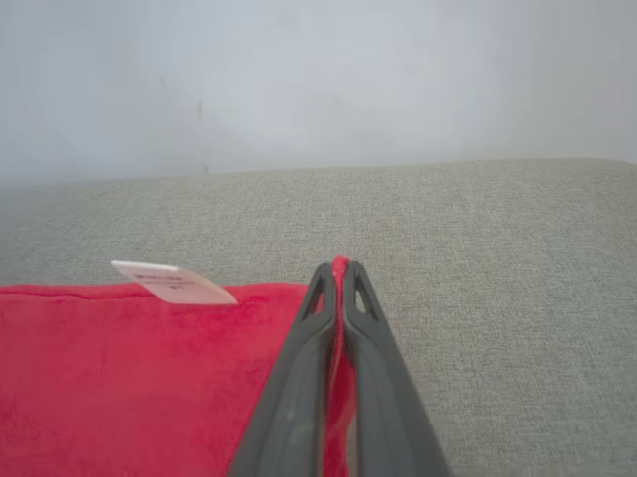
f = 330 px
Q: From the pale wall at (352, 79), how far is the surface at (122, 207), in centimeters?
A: 28cm
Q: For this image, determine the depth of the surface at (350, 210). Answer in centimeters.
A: 25cm
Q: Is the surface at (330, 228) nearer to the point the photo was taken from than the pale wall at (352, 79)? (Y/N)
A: Y
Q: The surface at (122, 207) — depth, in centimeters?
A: 30cm
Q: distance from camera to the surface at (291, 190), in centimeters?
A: 28cm
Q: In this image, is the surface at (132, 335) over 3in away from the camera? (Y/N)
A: Y
